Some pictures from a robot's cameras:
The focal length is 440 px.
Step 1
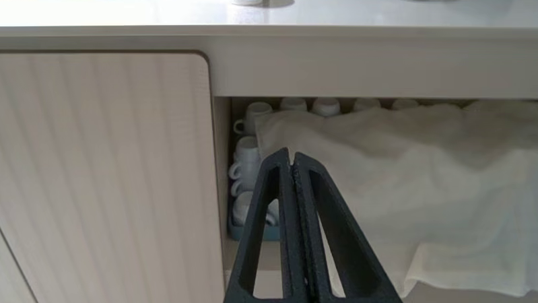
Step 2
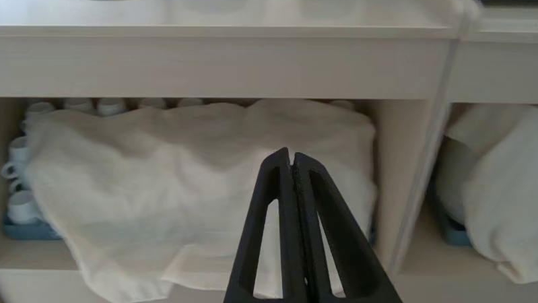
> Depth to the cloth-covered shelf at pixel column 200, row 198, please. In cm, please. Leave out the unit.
84.9
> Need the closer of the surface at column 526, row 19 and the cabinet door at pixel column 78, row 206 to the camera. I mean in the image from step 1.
surface at column 526, row 19
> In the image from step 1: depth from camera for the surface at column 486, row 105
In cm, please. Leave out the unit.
100.2
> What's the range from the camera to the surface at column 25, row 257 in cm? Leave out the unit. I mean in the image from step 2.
87.7
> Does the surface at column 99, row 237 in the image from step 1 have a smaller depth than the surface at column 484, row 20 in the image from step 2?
no
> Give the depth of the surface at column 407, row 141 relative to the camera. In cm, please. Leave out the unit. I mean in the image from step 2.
73.7
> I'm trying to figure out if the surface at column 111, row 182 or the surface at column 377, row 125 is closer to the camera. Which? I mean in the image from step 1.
surface at column 111, row 182
